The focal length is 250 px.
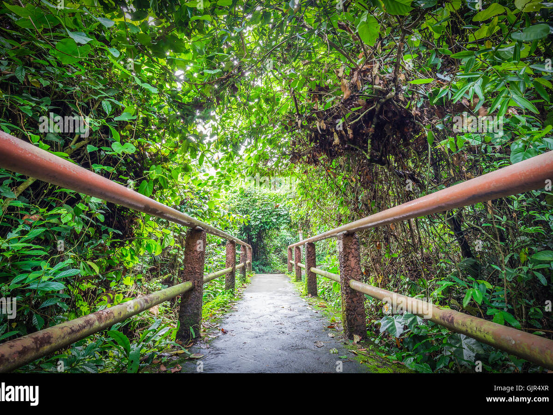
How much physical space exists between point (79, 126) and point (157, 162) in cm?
61

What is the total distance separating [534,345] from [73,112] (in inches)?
105

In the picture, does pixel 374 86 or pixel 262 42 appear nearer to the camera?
pixel 374 86

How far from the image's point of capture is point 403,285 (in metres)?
2.14

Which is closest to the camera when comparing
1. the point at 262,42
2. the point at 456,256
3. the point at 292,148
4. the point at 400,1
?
the point at 400,1

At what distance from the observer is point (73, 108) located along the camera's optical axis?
173cm

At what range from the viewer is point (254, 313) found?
2727 mm

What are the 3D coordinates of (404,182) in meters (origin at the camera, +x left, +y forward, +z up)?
(-1.17, 2.32, 0.23)

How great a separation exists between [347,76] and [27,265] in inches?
107

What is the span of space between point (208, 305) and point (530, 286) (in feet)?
9.21

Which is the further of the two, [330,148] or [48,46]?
[330,148]

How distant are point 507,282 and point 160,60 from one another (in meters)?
2.94

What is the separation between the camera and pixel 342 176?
3.08m

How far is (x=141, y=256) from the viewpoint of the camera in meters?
2.99

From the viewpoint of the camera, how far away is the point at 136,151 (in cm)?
223

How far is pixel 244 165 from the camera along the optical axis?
3.54 metres

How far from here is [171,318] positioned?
2844 mm

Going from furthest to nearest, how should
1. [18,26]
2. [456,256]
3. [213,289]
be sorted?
[213,289], [456,256], [18,26]

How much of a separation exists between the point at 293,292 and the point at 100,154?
3416mm

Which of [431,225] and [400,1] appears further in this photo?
[431,225]

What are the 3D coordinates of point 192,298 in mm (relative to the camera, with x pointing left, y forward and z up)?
(613, 1801, -665)

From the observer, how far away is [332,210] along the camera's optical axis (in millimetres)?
3933

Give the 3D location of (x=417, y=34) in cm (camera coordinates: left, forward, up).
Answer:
(-84, 151, 104)
